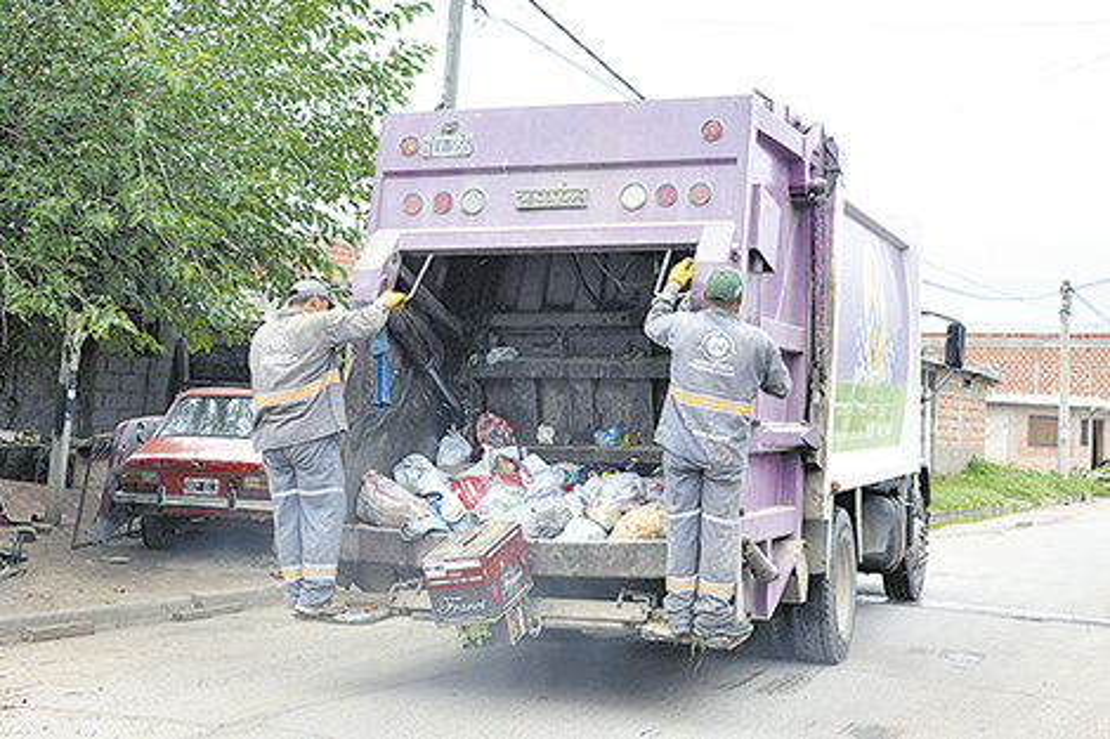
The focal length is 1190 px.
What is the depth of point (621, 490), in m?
5.902
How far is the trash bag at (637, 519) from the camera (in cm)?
548.0
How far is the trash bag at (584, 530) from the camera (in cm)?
553.5
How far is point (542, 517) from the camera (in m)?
5.633
